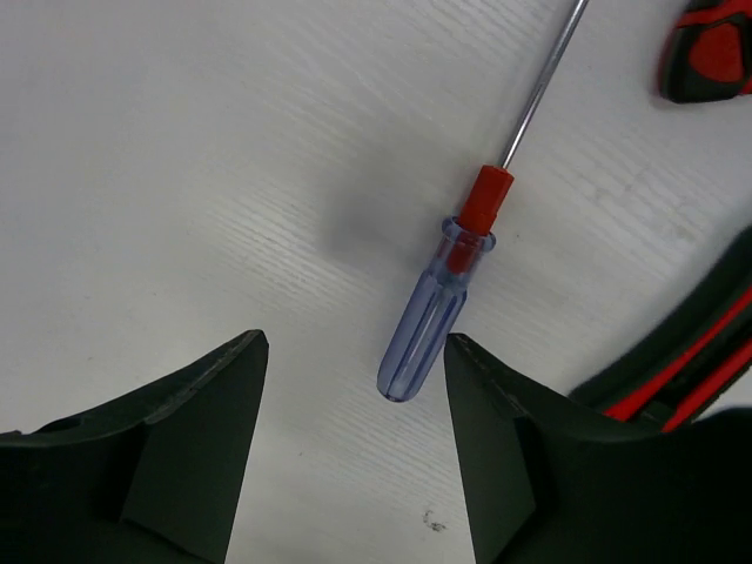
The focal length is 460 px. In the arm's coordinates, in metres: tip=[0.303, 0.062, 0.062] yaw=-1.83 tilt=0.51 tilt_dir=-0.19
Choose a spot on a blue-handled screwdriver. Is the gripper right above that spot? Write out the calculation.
Blue-handled screwdriver: pixel (440, 294)
Spot straight below the gripper: (362, 291)
Error right in the image ≈ 0.031 m
Error up in the image ≈ 0.005 m
Image right, in the arm's axes = (cos(yaw), sin(yaw)) = (cos(-1.83), sin(-1.83)) = (-0.256, -0.967)
Image up, in the arm's axes = (-sin(yaw), cos(yaw)) = (0.967, -0.256)
Move = error right × image right + error up × image up = 0.031 × (-0.256, -0.967) + 0.005 × (0.967, -0.256) = (-0.003, -0.031) m
Goal = tip + move = (0.303, 0.062) + (-0.003, -0.031) = (0.300, 0.031) m
Distance to move = √((-0.003)² + (-0.031)²) = 0.031 m
Lined up (within 0.02 m)? 0.031 ≥ 0.02, so no
